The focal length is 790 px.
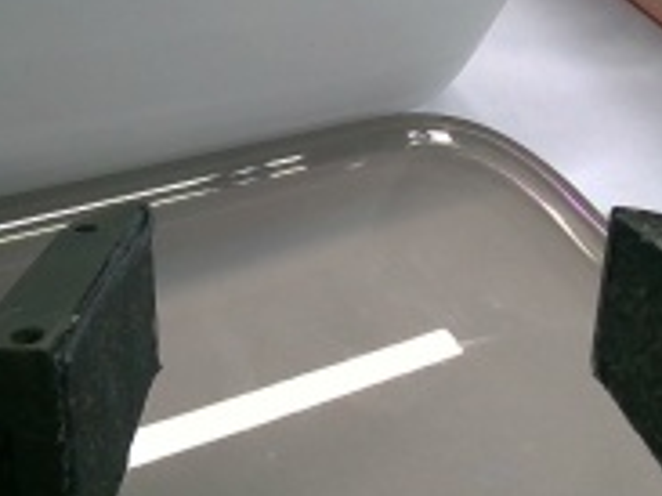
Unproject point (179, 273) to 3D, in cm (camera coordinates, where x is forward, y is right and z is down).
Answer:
(14.9, -2.9, 0.5)

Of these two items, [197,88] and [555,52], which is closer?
[197,88]

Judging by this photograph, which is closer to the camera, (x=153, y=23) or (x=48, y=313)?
(x=48, y=313)

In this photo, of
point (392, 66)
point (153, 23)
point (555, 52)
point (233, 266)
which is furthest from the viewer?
point (555, 52)

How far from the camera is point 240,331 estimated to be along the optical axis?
0.15 m

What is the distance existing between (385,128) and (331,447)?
8.9 cm

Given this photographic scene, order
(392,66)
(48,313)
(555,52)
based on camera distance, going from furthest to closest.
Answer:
(555,52) → (392,66) → (48,313)

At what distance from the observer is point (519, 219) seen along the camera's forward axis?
0.635ft

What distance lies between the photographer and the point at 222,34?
141 mm

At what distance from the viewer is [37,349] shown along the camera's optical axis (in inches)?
2.65

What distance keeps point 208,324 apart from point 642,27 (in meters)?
0.22

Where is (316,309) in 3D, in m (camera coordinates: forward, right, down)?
(0.155, -0.003, 0.012)

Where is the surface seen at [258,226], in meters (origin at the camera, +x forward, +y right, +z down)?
(0.163, -0.015, -0.005)

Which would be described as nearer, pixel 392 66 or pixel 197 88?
pixel 197 88

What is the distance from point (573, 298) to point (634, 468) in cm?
4.1

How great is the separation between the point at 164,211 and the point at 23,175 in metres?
0.03

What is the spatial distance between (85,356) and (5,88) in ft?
0.22

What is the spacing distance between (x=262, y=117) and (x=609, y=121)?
12.5 centimetres

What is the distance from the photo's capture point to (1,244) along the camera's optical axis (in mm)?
139

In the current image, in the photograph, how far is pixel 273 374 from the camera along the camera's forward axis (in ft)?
0.47

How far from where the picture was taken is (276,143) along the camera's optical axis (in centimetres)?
17.8

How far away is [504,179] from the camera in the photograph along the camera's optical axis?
0.20 m

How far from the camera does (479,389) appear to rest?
156mm
